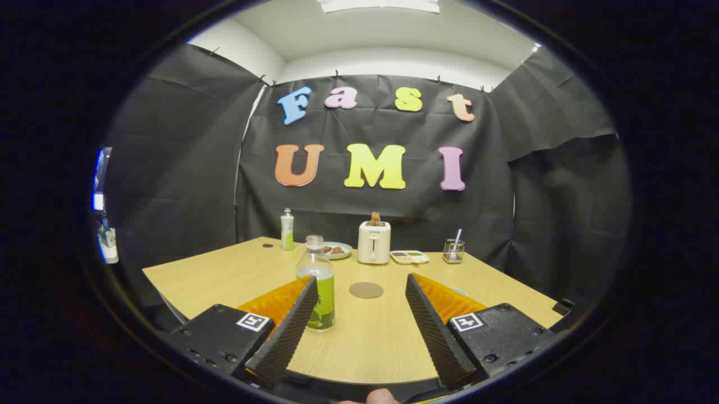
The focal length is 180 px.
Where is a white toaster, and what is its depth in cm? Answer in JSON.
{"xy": [373, 243], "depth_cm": 66.2}
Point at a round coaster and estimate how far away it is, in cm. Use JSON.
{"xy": [363, 289], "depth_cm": 44.3}
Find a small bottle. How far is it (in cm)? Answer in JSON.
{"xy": [313, 265], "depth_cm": 23.9}
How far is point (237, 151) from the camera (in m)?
0.907
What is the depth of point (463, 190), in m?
0.937
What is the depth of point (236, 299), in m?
0.277
